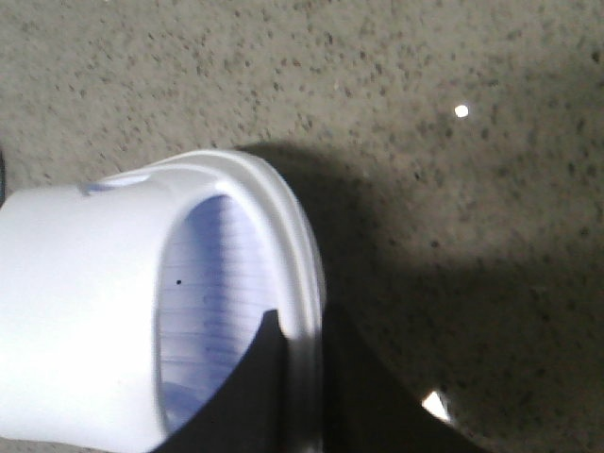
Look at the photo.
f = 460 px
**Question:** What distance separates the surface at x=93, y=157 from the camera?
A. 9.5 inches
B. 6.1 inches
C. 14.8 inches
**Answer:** A. 9.5 inches

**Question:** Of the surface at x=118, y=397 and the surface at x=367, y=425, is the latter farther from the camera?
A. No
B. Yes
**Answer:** A. No

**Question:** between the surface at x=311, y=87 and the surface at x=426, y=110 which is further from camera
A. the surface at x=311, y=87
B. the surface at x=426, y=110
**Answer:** A. the surface at x=311, y=87

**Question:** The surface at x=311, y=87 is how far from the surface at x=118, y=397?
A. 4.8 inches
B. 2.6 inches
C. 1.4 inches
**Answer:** A. 4.8 inches

